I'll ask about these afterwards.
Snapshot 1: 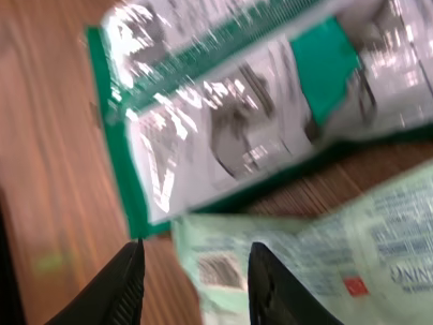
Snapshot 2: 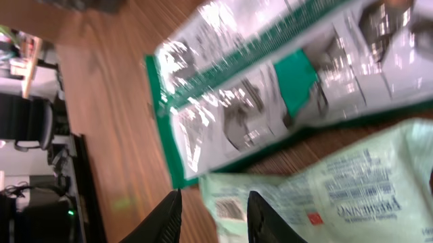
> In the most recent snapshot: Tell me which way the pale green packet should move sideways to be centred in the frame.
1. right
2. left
2.
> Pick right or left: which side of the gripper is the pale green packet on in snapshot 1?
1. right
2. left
1.
